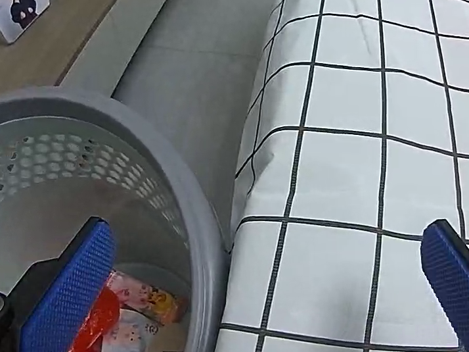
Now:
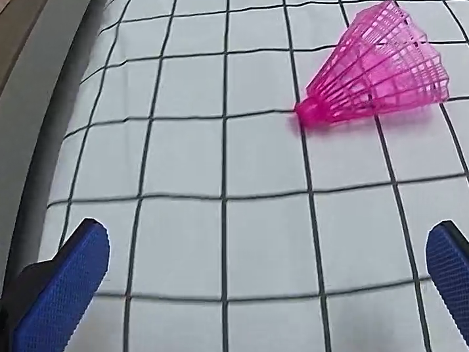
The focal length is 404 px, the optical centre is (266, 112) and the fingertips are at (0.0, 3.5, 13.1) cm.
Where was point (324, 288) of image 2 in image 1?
out of view
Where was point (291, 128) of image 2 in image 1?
out of view
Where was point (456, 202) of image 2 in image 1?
out of view
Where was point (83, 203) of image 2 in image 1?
[327, 66]
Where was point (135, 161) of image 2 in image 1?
[374, 44]
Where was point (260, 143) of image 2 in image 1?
[465, 57]
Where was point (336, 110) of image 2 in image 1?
out of view
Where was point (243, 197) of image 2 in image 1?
[459, 88]
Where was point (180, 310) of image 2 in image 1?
[424, 154]
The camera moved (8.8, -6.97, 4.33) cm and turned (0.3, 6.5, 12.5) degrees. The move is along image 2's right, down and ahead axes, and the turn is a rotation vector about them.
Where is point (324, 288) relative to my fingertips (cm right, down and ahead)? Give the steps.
Same point in image 1: out of view, so can't triangulate
Depth: about 14.4 cm
Right of the camera: about 2.2 cm
Down from the camera: about 6.8 cm
Offset = (right, down, depth) - fingertips = (2.2, 6.8, 14.4) - (0.0, 3.5, 13.1) = (2.2, 3.3, 1.3) cm
Would closing now pinch that exact spot? no
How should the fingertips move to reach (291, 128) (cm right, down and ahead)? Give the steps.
Same point in image 1: out of view, so can't triangulate
Depth: about 19.5 cm
Right of the camera = (x - centre x) * depth / focal length = (291 - 266) * 19.5 / 404 = 1.2 cm
Down from the camera = (y - centre y) * depth / focal length = (128 - 112) * 19.5 / 404 = 0.8 cm
Offset = (right, down, depth) - fingertips = (1.2, 0.8, 19.5) - (0.0, 3.5, 13.1) = (1.2, -2.7, 6.4) cm
Would closing now pinch that exact spot? no
